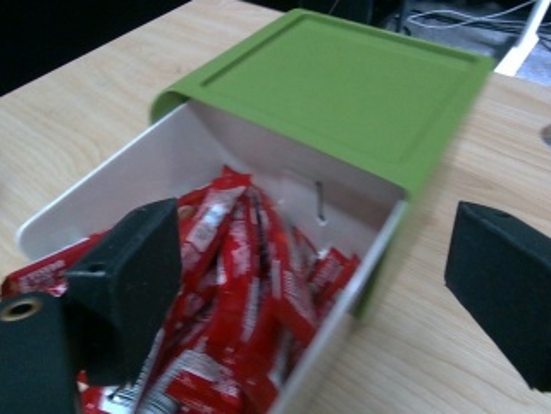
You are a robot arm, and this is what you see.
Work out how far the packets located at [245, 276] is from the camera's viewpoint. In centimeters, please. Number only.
17.4
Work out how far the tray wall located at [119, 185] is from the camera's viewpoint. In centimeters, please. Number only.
19.9
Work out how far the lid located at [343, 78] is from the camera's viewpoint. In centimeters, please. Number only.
20.8
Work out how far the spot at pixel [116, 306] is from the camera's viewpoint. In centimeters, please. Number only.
6.6
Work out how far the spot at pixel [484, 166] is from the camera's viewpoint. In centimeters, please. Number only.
33.1
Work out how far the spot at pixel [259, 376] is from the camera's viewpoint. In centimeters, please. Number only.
13.9
